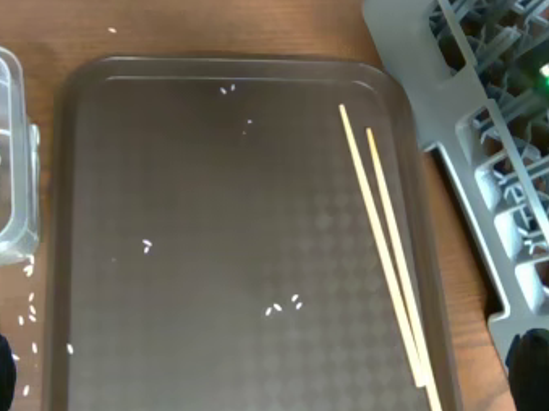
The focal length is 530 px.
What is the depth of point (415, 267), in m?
0.436
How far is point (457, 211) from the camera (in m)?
0.464
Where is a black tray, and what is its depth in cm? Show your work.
Position in the image: (204, 170)
Edges: (54, 260), (434, 260)
Span in pixels = 434 − 54 = 380 px
Actual span ≈ 30.0 cm
Depth = focal length × actual span ÷ span in pixels = 530 × 30.0 ÷ 380 = 41.8 cm
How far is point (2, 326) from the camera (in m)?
0.368
